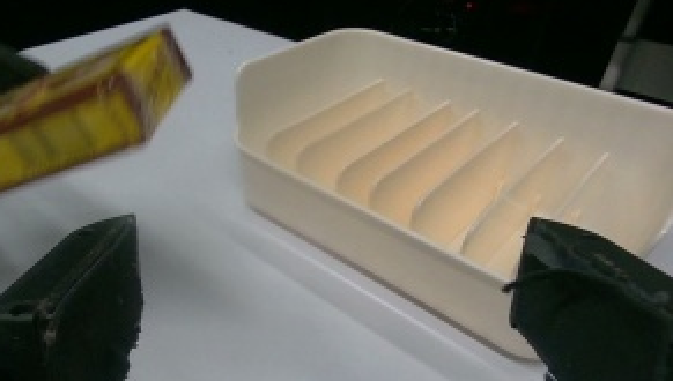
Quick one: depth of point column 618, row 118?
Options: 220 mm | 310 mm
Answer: 310 mm
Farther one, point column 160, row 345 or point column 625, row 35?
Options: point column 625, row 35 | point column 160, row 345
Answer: point column 625, row 35
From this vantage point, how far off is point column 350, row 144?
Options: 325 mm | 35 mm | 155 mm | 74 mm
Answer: 325 mm
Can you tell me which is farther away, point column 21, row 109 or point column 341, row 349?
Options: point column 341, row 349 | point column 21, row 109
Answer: point column 341, row 349
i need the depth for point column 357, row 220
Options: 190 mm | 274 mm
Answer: 274 mm
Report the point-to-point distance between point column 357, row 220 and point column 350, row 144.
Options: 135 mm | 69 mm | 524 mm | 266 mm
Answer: 69 mm
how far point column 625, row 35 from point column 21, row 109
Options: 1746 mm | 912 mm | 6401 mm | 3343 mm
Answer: 1746 mm
